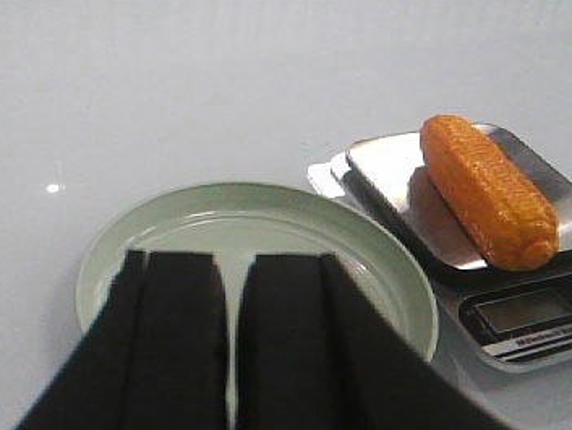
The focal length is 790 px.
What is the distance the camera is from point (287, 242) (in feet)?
1.68

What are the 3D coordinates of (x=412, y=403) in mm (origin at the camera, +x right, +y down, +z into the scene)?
(12, 18, 80)

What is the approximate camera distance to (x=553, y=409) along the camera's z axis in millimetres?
442

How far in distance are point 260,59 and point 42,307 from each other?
35.8cm

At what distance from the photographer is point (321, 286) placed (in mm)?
108

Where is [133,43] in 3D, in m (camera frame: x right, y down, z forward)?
(-0.143, -0.161, 0.729)

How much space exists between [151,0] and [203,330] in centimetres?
76.7

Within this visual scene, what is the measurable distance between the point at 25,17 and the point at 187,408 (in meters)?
0.74

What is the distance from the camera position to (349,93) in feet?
2.28

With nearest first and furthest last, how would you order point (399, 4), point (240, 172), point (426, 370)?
1. point (426, 370)
2. point (240, 172)
3. point (399, 4)

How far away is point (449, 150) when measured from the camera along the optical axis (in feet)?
1.65

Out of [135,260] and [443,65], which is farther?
[443,65]

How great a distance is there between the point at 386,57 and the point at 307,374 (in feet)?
2.29

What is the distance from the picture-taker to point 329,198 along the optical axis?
1.684ft

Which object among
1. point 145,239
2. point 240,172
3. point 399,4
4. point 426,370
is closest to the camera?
point 426,370

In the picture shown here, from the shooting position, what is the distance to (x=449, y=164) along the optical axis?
0.50 m

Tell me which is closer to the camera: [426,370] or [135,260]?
[426,370]

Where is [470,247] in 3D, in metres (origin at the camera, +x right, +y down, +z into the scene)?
(0.108, 0.018, 0.482)

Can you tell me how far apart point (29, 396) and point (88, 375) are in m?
0.34

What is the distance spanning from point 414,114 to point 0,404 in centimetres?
41.4

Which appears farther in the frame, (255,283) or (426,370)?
(255,283)

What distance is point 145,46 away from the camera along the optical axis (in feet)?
2.38

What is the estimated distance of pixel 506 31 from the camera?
2.760 ft
